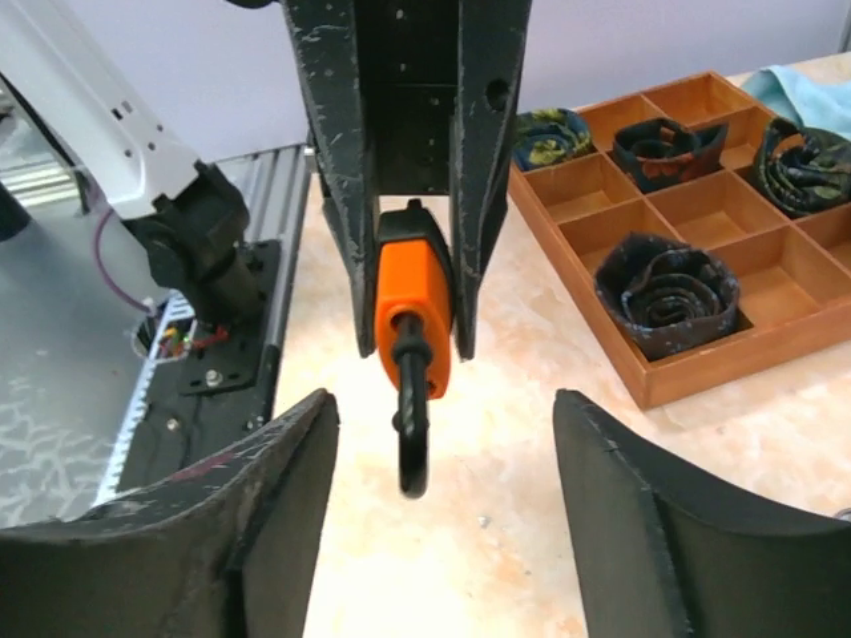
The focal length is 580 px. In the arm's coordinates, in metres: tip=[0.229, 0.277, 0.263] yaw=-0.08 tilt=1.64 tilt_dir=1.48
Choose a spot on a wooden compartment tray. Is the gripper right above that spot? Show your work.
Wooden compartment tray: pixel (821, 334)
Where the gripper would land: (450, 402)
Gap right in the picture ≈ 0.235 m
Gap up in the picture ≈ 0.191 m
Picture right, in the arm's axes = (cos(yaw), sin(yaw)) = (cos(-0.08), sin(-0.08)) = (0.997, -0.080)
Picture up, in the arm's axes = (-sin(yaw), cos(yaw)) = (0.080, 0.997)
Move = gap right × picture right + gap up × picture up = 0.235 × (0.997, -0.080) + 0.191 × (0.080, 0.997) = (0.250, 0.172) m
Goal = tip + move = (0.229, 0.277) + (0.250, 0.172) = (0.479, 0.449) m
Distance to move = √(0.250² + 0.172²) = 0.303 m
Lined up (within 0.02 m)? 0.303 ≥ 0.02, so no
